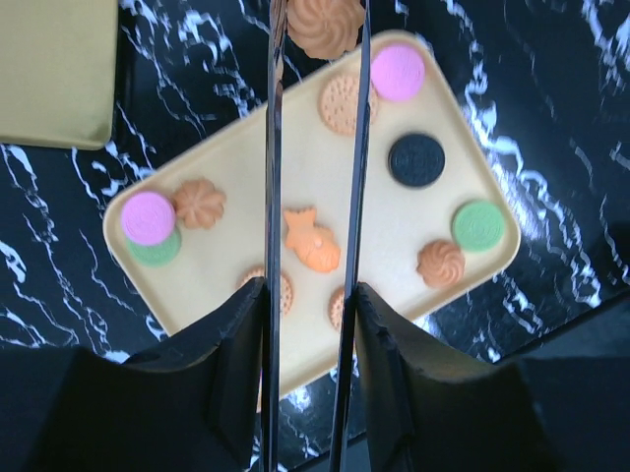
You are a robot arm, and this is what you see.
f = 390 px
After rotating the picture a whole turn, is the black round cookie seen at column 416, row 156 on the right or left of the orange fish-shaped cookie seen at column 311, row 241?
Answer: right
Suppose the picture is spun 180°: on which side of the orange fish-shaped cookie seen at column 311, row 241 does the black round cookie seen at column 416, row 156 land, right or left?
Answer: left
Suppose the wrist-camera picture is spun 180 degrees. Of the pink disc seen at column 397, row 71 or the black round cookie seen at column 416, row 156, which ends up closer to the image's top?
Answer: the black round cookie
